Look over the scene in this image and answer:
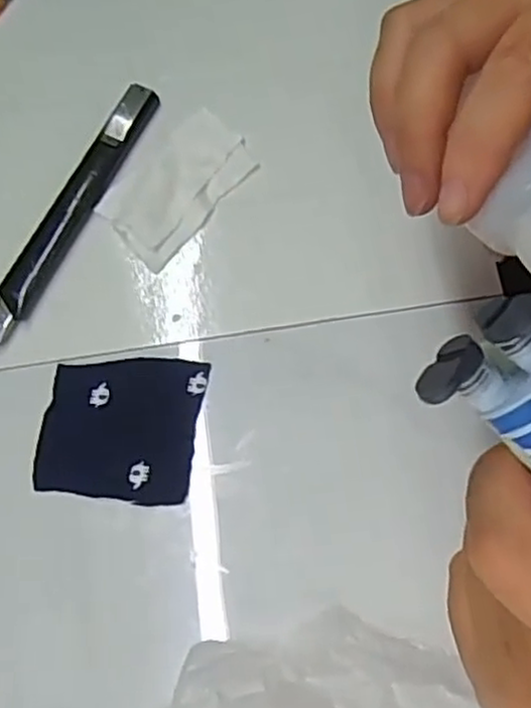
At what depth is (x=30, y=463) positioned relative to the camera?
29.6cm

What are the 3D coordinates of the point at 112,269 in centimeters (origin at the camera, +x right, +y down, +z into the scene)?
(-6.7, -3.7, 32.1)

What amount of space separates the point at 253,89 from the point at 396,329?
48.5cm

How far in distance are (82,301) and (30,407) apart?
0.049m

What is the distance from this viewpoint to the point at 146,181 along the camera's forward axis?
1.070 ft

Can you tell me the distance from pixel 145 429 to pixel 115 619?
7.0 cm

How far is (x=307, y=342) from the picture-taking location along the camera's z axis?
30.4 centimetres

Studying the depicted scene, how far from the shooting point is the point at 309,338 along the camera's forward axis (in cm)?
30.4

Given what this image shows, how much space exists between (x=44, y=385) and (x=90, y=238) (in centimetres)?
6.8

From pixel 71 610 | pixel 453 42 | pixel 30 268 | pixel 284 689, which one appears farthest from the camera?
pixel 30 268

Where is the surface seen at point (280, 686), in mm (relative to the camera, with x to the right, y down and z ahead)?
(5, 109, 250)

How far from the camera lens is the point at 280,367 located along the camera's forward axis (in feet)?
0.991

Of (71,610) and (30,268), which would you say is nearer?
(71,610)

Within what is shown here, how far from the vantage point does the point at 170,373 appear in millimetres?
303

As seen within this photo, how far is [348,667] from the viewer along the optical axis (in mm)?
255

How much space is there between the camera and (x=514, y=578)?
142 mm

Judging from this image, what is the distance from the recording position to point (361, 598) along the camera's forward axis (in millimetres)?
268

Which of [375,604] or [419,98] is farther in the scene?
[375,604]

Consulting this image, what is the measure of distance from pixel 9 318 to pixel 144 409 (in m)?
0.069

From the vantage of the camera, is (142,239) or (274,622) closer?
(274,622)

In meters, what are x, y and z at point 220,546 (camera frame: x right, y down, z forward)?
(-0.017, 0.071, 0.279)

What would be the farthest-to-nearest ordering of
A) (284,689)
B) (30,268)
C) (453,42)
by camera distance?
(30,268) → (284,689) → (453,42)

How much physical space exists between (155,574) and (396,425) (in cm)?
10.8
